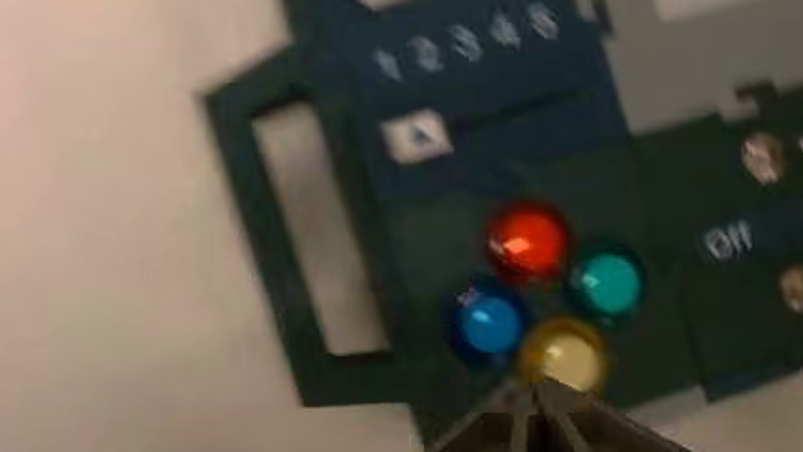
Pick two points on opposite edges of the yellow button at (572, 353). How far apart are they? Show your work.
Real size ≈ 3.2 cm
Opposite edges: (522, 343), (607, 361)
Size in pixels = √((607 - 522)² + (361 - 343)²) = 87 px
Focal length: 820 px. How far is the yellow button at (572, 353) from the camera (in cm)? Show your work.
Distance from the camera = focal length × real size / size in pixels = 820 × 3.2 / 87 = 30.2 cm
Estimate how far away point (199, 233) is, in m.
0.362
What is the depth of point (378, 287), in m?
0.295
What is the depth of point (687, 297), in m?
0.314
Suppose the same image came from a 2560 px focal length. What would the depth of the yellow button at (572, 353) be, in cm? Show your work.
Distance from the camera = focal length × real size / size in pixels = 2560 × 3.2 / 87 = 94.2 cm
